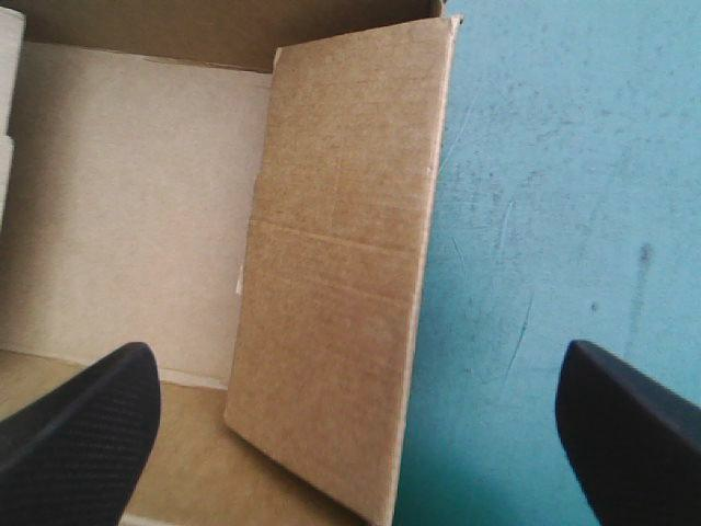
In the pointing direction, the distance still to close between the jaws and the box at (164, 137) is 207 millimeters.
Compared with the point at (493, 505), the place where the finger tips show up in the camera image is higher.
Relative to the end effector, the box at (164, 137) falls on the left.
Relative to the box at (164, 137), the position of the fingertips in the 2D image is lower.
